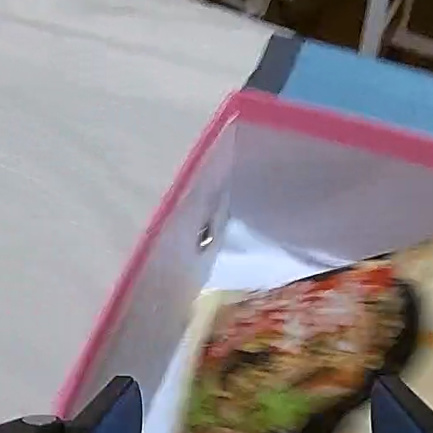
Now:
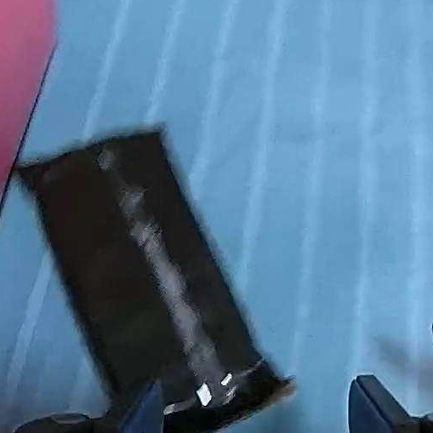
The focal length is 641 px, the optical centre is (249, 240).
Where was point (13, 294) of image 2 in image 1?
out of view
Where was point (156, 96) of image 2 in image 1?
out of view
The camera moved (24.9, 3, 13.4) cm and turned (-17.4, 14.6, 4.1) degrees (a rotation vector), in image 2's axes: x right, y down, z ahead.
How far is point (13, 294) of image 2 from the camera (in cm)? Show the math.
In image 1: out of view, so can't triangulate
Depth ≈ 21.7 cm
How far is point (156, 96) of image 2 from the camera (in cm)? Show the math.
In image 1: out of view, so can't triangulate
Depth ≈ 26.3 cm
